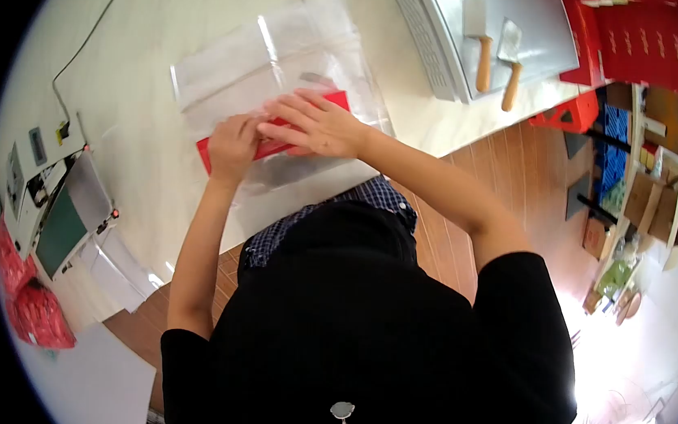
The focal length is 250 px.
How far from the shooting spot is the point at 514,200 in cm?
149.9

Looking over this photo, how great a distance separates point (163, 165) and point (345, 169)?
16.76 inches

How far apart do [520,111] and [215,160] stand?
2.356 ft

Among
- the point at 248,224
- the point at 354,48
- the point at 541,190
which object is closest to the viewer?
the point at 354,48

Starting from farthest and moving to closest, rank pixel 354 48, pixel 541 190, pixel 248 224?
1. pixel 541 190
2. pixel 248 224
3. pixel 354 48

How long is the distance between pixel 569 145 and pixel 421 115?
1.878m

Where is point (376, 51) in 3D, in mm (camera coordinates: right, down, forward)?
(67, -321, 424)

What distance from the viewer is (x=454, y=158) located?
1303 mm

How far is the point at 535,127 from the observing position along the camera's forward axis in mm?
1232

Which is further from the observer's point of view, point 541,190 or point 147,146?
point 541,190

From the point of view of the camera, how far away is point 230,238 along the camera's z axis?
58.9 centimetres

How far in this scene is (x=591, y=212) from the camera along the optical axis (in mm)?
1697

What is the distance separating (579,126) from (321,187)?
1.387m

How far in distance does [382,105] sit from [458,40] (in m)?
0.207

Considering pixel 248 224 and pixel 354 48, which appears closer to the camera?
pixel 354 48

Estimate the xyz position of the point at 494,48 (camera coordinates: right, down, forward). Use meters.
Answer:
(0.267, -0.291, 0.309)

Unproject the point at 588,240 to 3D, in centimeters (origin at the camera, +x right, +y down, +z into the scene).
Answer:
(300.7, 39.6, 187.9)

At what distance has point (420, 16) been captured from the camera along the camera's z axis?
33.3 cm

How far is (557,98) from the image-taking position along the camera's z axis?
0.479 metres

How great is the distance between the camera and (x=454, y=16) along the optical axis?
11.12 inches

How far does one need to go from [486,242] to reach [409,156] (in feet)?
0.493

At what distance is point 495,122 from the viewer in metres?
0.518
